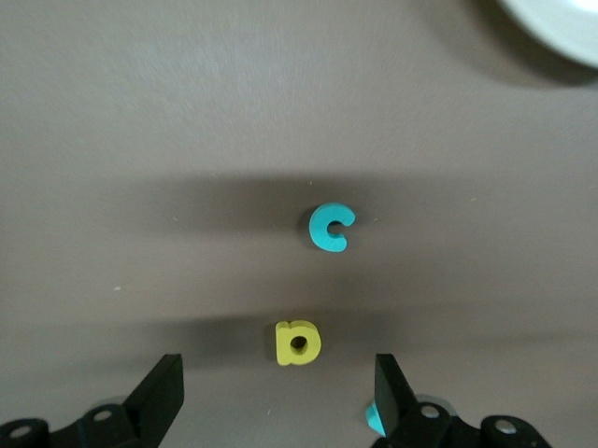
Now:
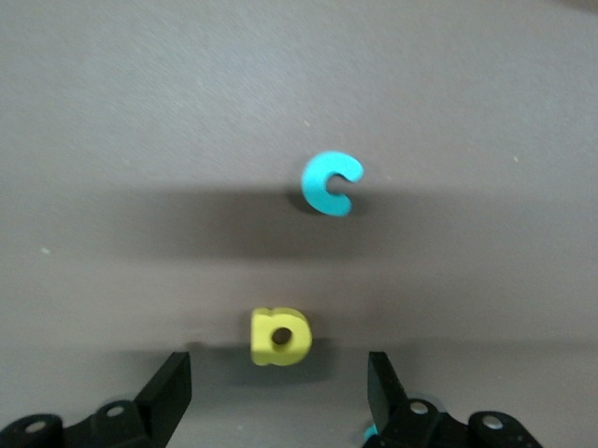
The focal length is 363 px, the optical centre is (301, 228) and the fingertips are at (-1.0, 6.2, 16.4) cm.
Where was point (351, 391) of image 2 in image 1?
[355, 374]
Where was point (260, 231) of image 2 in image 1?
[278, 265]
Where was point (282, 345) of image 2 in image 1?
[299, 348]
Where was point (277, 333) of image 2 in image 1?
[295, 340]
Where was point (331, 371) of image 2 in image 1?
[337, 358]
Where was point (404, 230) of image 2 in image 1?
[389, 258]
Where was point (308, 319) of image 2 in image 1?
[318, 328]
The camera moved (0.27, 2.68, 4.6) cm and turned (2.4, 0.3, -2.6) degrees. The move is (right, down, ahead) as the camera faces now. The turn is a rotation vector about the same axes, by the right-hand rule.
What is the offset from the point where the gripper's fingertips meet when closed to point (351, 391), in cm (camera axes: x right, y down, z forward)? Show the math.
Same point in image 1: (355, 374)
Lens distortion: small
With the camera's turn undone = (355, 374) rotated by (-2.4, -0.3, 2.6) degrees = (347, 394)
Disparity in x = 347 − 351 = -4 px, too small to triangulate
Estimated depth ≈ 17.1 cm
Right of the camera = (x − centre x) × depth / focal length = (351 − 301) × 17.1 / 363 = 2.4 cm
Down from the camera = (y − centre y) × depth / focal length = (391 − 228) × 17.1 / 363 = 7.7 cm
From the fingertips = (right, down, depth) − fingertips = (2.4, 7.7, 17.1) − (-1.0, 6.2, 16.4) = (3.4, 1.5, 0.7) cm
Would closing now pinch that exact spot? maybe
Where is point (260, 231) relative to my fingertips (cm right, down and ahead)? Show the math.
Same point in image 1: (278, 265)
Lens distortion: small
With the camera's turn undone = (278, 265) rotated by (-2.4, -0.3, 2.6) degrees = (274, 279)
Disparity in y = 279 − 231 = 48 px
Pixels from centre = 279 − 228 = 51 px
Depth = (focal length × move down − pixels from centre × move ahead) / disparity = (363 × 2.68 − 51 × 4.6) / 48 = (972.84 − 234.6) / 48 = 738.24 / 48 = 15.4 cm
Right of the camera = (x − centre x) × depth / focal length = (260 − 301) × 15.4 / 363 = -1.7 cm
Down from the camera = (y − centre y) × depth / focal length = (231 − 228) × 15.4 / 363 = 0.1 cm
From the fingertips = (right, down, depth) − fingertips = (-1.7, 0.1, 15.4) − (-1.0, 6.2, 16.4) = (-0.7, -6.1, -1.0) cm
Would closing now pinch that exact spot? no
